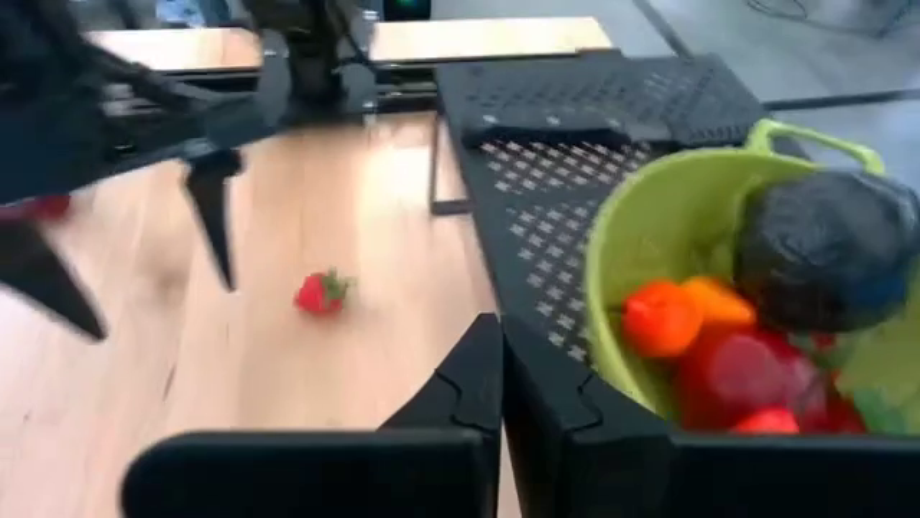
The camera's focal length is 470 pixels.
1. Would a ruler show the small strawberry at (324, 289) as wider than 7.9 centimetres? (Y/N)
N
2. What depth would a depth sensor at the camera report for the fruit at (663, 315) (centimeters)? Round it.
18 centimetres
